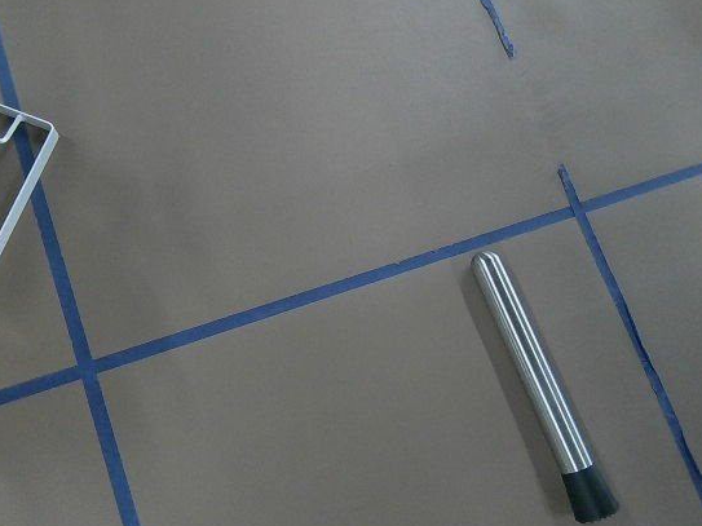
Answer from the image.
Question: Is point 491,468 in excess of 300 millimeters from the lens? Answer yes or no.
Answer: yes

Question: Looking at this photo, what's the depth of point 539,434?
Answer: about 45.1 centimeters

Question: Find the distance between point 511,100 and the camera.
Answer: about 52.3 centimeters

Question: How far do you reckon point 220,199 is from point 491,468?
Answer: about 28.3 centimeters

